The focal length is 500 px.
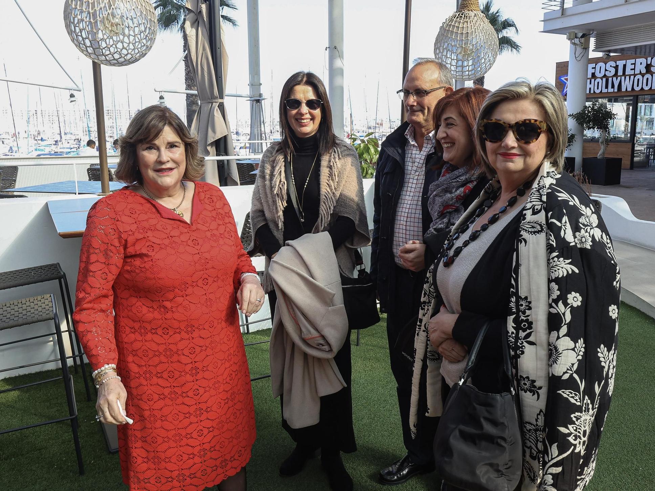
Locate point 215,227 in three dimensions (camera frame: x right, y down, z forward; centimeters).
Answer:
(-43, -7, 192)

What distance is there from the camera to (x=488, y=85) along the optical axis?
23356mm

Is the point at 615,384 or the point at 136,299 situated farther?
the point at 615,384

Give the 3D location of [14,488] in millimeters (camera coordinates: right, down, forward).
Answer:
(-1637, 1272, 2633)

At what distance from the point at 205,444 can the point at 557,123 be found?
5.33 feet

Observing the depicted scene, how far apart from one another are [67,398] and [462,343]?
2.21 metres

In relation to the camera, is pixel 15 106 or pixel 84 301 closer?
pixel 84 301

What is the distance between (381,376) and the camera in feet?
12.6

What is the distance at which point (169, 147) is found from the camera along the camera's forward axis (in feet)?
6.00

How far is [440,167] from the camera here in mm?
2254

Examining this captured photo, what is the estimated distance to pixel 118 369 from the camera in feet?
5.97

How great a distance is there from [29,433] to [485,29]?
5.03m

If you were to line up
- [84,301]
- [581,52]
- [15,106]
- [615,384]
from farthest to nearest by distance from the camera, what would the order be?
[15,106], [581,52], [615,384], [84,301]

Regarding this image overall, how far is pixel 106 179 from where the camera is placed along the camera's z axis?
4489mm

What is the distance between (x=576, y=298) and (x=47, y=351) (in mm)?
3959

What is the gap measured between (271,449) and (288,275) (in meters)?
1.31

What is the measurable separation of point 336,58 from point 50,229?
13.1ft

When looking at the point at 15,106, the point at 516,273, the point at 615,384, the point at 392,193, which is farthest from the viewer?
the point at 15,106

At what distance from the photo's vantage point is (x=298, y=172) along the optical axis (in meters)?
2.49

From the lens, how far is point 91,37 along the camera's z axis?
3.41 metres

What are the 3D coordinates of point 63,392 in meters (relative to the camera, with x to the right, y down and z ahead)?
(-1.91, 1.06, 3.65)

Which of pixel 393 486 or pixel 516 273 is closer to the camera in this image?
pixel 516 273

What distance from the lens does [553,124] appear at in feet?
4.66
